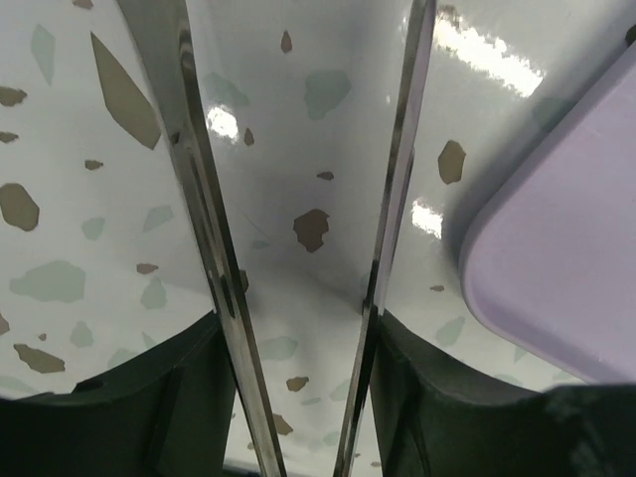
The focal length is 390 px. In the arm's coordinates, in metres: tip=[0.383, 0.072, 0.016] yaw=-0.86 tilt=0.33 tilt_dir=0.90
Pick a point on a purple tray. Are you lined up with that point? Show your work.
Purple tray: at (549, 260)
Going straight down, the gripper lands at: (303, 301)
Gap right in the image ~ 0.085 m
Gap up in the image ~ 0.024 m
Image right, in the arm's axes = (cos(yaw), sin(yaw)) = (cos(-0.86), sin(-0.86)) = (0.652, -0.758)
Image up, in the arm's axes = (-sin(yaw), cos(yaw)) = (0.758, 0.652)
Move = gap right * image right + gap up * image up = 0.085 * (0.652, -0.758) + 0.024 * (0.758, 0.652) = (0.074, -0.049) m
New position = tip + move = (0.383, 0.072) + (0.074, -0.049) = (0.457, 0.023) m
Length of the move = sqrt(0.074**2 + (-0.049)**2) = 0.089 m
Lined up (within 0.02 m)? 0.089 >= 0.02, so no
